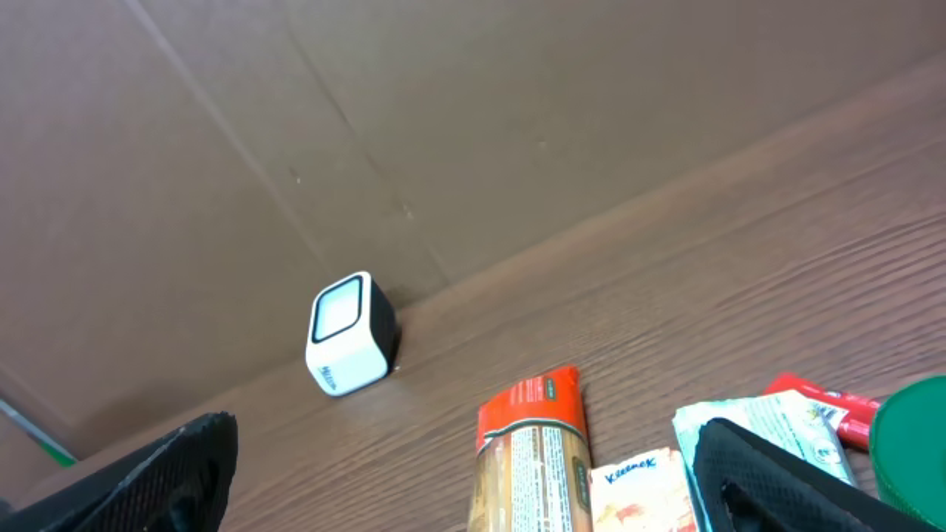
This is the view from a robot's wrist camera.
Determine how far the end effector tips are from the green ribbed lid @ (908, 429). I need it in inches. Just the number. 6.1
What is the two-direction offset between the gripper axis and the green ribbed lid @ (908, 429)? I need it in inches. right 5.6, down 1.6
